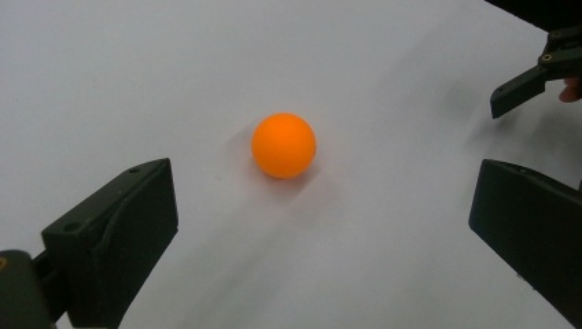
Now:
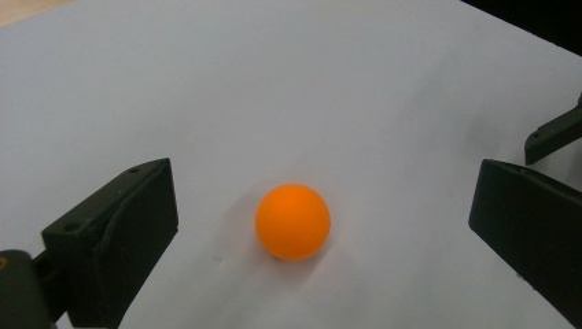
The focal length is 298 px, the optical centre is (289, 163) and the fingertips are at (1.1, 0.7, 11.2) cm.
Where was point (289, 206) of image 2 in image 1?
[280, 128]
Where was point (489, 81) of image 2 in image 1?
[469, 53]
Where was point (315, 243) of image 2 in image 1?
[302, 162]
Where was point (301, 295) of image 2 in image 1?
[289, 209]
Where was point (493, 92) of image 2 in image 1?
[472, 62]
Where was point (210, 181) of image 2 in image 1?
[212, 119]
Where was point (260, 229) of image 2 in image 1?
[255, 149]
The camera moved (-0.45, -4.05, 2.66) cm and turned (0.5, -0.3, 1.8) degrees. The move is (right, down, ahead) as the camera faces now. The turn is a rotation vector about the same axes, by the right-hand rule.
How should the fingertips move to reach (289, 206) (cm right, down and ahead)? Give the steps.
In image 1: (280, 128)
Lens distortion: small
Without the rotation = (280, 128) rotated by (-0.5, 0.3, -1.8) degrees = (281, 131)
Parallax in y = 131 - 206 = -75 px
Pixels from centre = 131 - 163 = -32 px
Depth = (focal length * move down - pixels from centre * move ahead) / parallax = (298 * (-4.05) - (-32) * 2.66) / (-75) = (-1206.9 - (-85.12)) / (-75) = -1121.78 / (-75) = 15.0 cm
Right of the camera = (x - centre x) * depth / focal length = (289 - 289) * 15.0 / 298 = 0.0 cm
Down from the camera = (y - centre y) * depth / focal length = (206 - 163) * 15.0 / 298 = 2.2 cm
Offset = (right, down, depth) - fingertips = (0.0, 2.2, 15.0) - (1.1, 0.7, 11.2) = (-1.1, 1.5, 3.8) cm
Is that point where the fingertips would close? no
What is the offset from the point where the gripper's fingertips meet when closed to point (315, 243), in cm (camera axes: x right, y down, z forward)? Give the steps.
In image 1: (302, 162)
Lens distortion: small
Without the rotation = (302, 162) rotated by (-0.5, 0.3, -1.8) degrees = (304, 164)
Parallax in y = 164 - 243 = -79 px
Pixels from centre = 164 - 163 = 1 px
Depth = (focal length * move down - pixels from centre * move ahead) / parallax = (298 * (-4.05) - 1 * 2.66) / (-79) = (-1206.9 - 2.66) / (-79) = -1209.56 / (-79) = 15.3 cm
Right of the camera = (x - centre x) * depth / focal length = (315 - 289) * 15.3 / 298 = 1.3 cm
Down from the camera = (y - centre y) * depth / focal length = (243 - 163) * 15.3 / 298 = 4.1 cm
Offset = (right, down, depth) - fingertips = (1.3, 4.1, 15.3) - (1.1, 0.7, 11.2) = (0.2, 3.4, 4.1) cm
Is that point where the fingertips would close? no
